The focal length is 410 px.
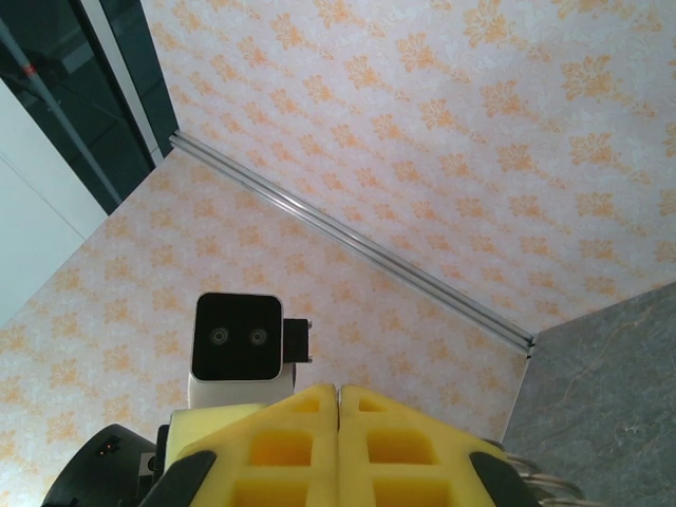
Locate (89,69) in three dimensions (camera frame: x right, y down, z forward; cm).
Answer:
(-141.7, -101.3, 229.0)

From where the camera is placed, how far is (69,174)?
224.9 centimetres

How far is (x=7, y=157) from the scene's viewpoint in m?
1.885

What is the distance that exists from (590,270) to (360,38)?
1.658 ft

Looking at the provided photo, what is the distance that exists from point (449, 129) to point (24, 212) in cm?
240.2

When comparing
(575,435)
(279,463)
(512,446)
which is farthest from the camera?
(512,446)

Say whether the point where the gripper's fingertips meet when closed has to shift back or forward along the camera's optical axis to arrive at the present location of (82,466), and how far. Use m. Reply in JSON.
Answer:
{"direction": "forward", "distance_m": 0.115}

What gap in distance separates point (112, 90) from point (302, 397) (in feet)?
9.026

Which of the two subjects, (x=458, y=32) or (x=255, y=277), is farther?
(x=255, y=277)

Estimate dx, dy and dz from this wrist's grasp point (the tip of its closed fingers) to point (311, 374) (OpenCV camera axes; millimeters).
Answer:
(-64, 218, 748)

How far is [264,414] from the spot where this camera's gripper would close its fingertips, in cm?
2.4

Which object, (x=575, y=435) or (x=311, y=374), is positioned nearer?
(x=575, y=435)

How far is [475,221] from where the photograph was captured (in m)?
0.712

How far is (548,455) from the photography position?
2.031 ft

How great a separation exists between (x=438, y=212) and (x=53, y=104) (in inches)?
89.81

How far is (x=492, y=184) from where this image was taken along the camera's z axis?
0.624 metres

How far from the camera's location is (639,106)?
43.1 cm

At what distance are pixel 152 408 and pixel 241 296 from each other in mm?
705

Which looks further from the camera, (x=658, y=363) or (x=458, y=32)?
(x=658, y=363)

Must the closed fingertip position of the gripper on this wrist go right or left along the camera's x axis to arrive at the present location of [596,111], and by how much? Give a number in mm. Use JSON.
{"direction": "right", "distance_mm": 284}

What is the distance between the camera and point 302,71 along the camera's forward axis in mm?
636

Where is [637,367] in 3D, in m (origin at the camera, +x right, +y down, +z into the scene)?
(0.400, 0.158, 0.554)

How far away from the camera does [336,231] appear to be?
3.117ft

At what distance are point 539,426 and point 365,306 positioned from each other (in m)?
0.399

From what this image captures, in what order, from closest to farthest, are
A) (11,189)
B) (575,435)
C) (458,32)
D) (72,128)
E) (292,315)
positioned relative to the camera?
(458,32), (575,435), (292,315), (11,189), (72,128)

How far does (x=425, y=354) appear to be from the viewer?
896 mm

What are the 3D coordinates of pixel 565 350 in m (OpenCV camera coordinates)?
(0.401, 0.180, 0.735)
